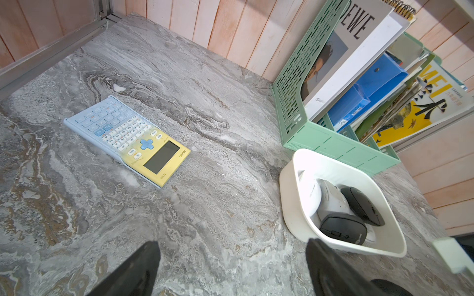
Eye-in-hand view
**How big is the gap between the gripper tips and the white storage box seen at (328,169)?
A. 63.6 centimeters B. 117.6 centimeters C. 34.4 centimeters**
C.

**Fingertips to the yellow-and-blue calculator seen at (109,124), what's the distance?
A. 54.2 centimeters B. 25.8 centimeters**
B.

**The black mouse seen at (359,202), left or right of the fingertips, and how much?
A. left: 26.0 centimeters B. right: 26.0 centimeters**
B.

**How far must the jaws travel forward to reach the level of the black mouse seen at (359,202)?
A. 10.8 centimeters B. 6.0 centimeters C. 19.6 centimeters D. 35.7 centimeters**
C.

